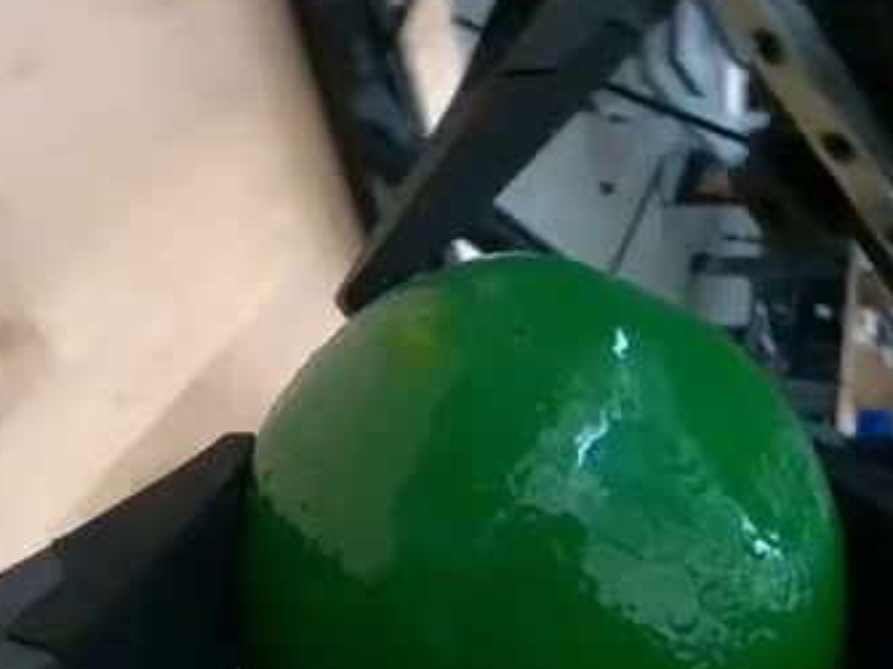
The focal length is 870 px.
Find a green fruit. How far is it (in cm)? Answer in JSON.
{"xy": [545, 569], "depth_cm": 7.0}
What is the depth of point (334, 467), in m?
0.079
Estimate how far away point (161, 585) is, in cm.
7.2
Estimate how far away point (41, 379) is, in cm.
30.6
